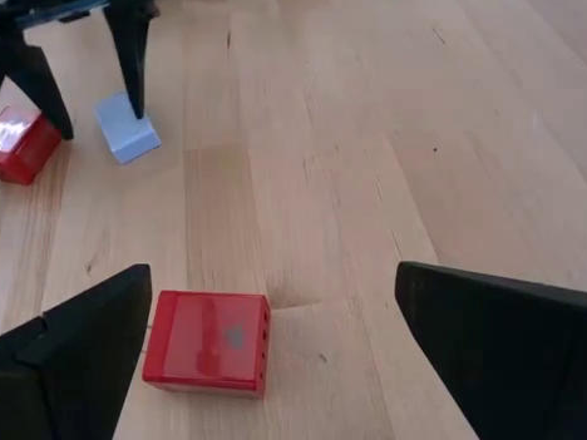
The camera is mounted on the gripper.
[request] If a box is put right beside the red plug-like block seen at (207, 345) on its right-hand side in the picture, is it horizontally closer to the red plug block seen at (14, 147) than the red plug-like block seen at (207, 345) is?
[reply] no
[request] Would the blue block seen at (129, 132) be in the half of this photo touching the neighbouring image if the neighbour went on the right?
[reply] no
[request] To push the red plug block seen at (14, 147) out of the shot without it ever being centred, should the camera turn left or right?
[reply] right
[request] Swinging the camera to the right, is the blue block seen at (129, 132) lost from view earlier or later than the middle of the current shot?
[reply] earlier
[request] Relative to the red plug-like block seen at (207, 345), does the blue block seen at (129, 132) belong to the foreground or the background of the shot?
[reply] the background
